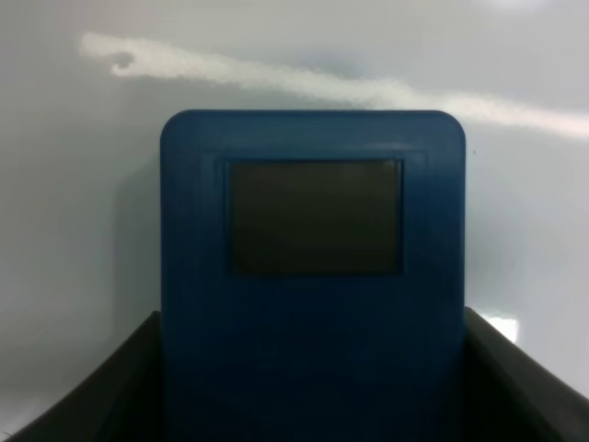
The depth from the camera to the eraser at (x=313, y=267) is 9.6cm.
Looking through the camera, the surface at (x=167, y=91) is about 11.8cm away.
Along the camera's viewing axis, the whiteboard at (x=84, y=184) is 11.6cm out.
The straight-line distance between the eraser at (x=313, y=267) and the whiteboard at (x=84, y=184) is 5.3cm.
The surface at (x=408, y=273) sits 9.6cm from the camera.
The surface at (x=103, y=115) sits 11.6cm from the camera.
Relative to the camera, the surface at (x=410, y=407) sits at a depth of 9.7cm.
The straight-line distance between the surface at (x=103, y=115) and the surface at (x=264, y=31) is 3.8cm.
